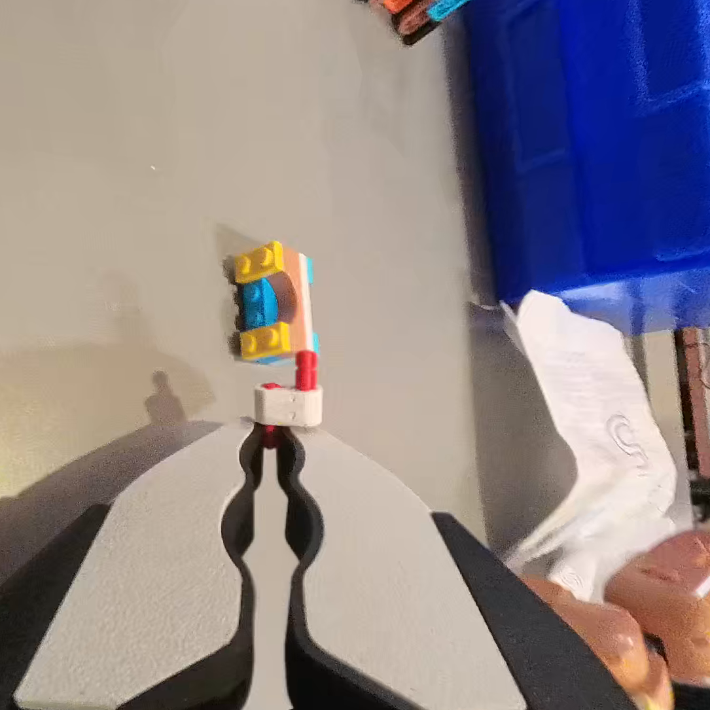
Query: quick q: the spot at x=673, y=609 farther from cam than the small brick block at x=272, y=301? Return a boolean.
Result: True
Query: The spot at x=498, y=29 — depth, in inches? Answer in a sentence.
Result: The depth of the spot at x=498, y=29 is 12.9 in.
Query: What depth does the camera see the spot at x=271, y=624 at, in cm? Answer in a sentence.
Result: The depth of the spot at x=271, y=624 is 15.2 cm.
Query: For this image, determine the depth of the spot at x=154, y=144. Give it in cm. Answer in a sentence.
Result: The camera sees the spot at x=154, y=144 at a depth of 16.0 cm.
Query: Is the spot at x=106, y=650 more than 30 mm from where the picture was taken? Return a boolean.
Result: True
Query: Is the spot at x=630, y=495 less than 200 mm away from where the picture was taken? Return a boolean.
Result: False
